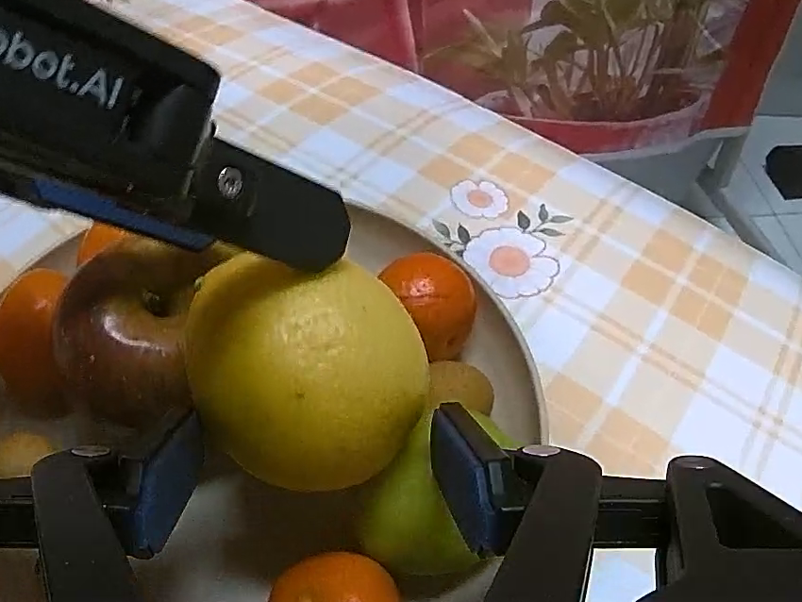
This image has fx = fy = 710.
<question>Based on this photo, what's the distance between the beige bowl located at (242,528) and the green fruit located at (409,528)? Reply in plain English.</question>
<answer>The straight-line distance between the beige bowl located at (242,528) and the green fruit located at (409,528) is 6.3 centimeters.</answer>
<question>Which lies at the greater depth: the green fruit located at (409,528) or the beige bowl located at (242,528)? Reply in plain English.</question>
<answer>Of the green fruit located at (409,528) and the beige bowl located at (242,528), the more remote from the camera is the beige bowl.</answer>
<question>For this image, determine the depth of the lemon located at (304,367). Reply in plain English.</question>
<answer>From the look of it, the lemon located at (304,367) is 12.7 centimeters from the camera.</answer>
